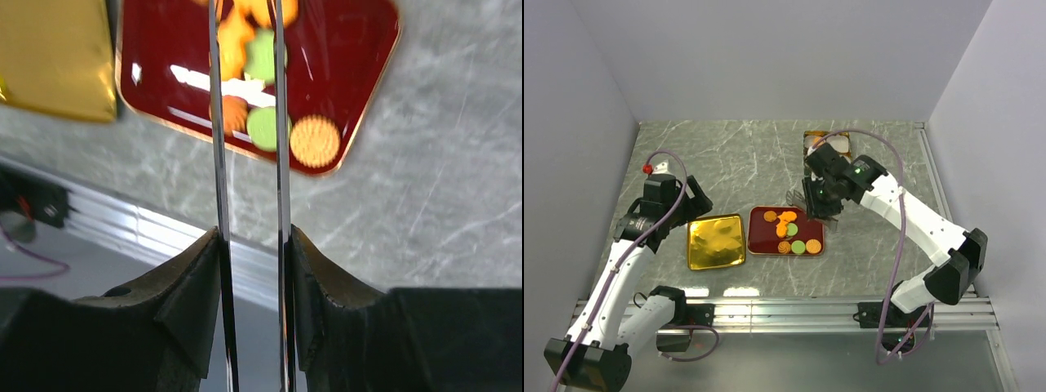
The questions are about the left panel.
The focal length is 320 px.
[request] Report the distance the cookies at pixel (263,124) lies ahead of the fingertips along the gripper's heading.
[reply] About 173 millimetres
